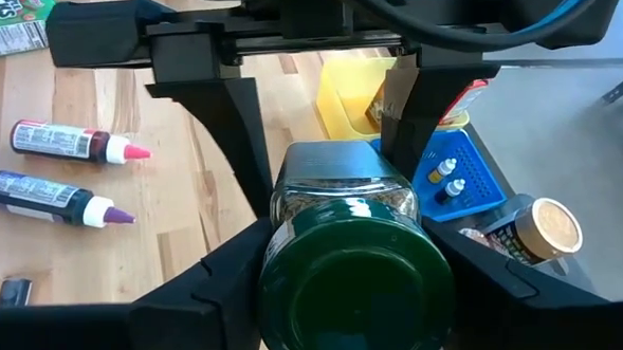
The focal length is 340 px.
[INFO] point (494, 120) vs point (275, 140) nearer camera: Point (275, 140).
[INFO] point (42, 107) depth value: 15.2 inches.
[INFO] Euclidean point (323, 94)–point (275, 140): 3.5 inches.
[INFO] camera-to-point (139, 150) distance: 14.4 inches.
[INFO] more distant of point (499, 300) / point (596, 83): Point (596, 83).
